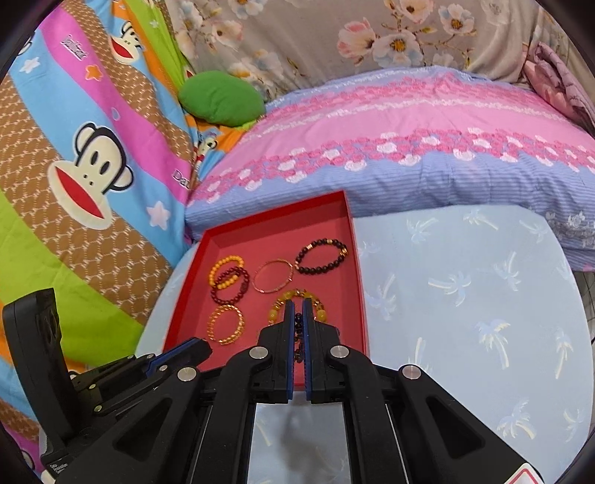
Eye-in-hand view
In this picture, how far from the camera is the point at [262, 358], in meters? 0.074 meters.
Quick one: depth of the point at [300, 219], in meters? 0.343 meters.
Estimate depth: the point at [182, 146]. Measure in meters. 0.536 meters.
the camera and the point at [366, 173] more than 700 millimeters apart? No.
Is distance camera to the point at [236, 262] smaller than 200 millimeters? No.
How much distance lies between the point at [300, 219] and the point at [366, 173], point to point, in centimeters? 12.5 centimeters.
